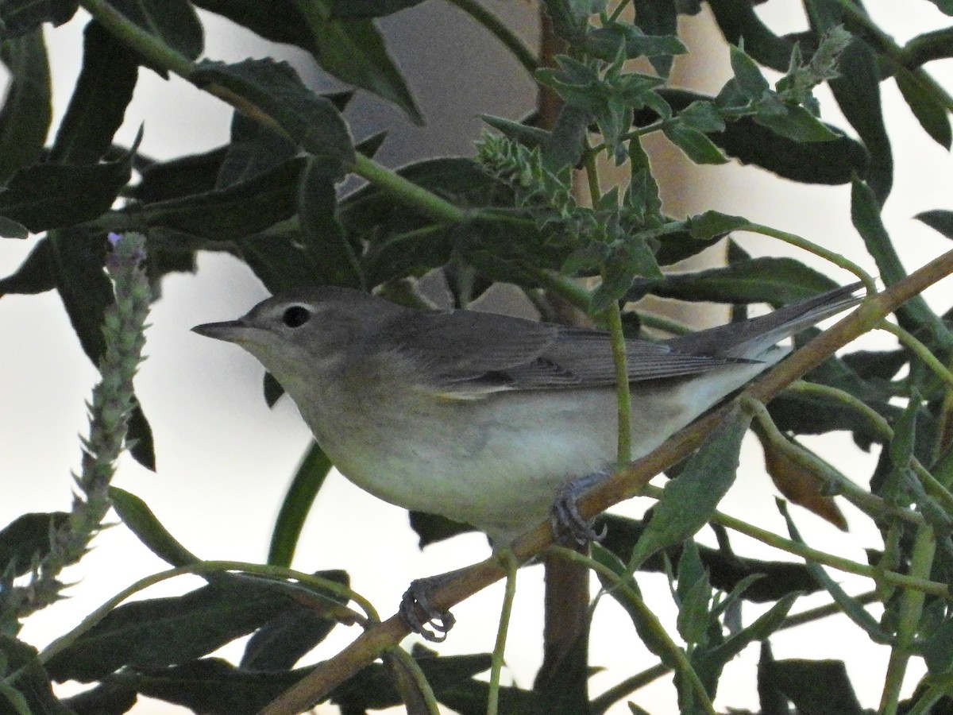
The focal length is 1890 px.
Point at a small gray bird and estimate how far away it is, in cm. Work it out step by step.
Position in the image: (489, 394)
Endpoints: (198, 332), (856, 299)
Span in the image = sqrt((856 - 198)^2 + (332 - 299)^2) = 659 px
Real span ≈ 14.6 cm
Distance from the camera = focal length * real span / span in the image = 1890 * 14.6 / 659 = 41.9 cm
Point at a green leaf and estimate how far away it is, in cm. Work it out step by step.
Position in the image: (168, 629)
Endpoints: (47, 666), (285, 593)
Span in the image = sqrt((285 - 47)^2 + (666 - 593)^2) = 249 px
Real span ≈ 4.4 cm
Distance from the camera = focal length * real span / span in the image = 1890 * 4.4 / 249 = 33.4 cm
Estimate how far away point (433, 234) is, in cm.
37.9
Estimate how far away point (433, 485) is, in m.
0.40
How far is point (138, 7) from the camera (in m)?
0.37
